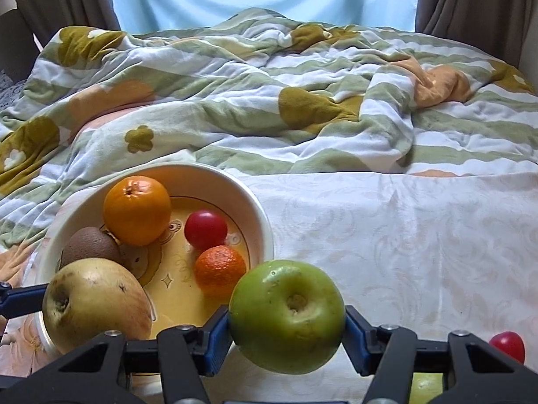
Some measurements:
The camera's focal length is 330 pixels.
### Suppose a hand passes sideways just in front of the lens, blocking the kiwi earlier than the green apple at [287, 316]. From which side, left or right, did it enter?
left

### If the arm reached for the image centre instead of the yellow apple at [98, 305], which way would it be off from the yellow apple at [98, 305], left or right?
right

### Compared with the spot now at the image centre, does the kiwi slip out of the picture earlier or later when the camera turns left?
later

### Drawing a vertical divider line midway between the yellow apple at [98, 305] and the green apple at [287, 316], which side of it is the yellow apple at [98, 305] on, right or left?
left

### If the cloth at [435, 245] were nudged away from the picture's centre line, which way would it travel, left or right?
right

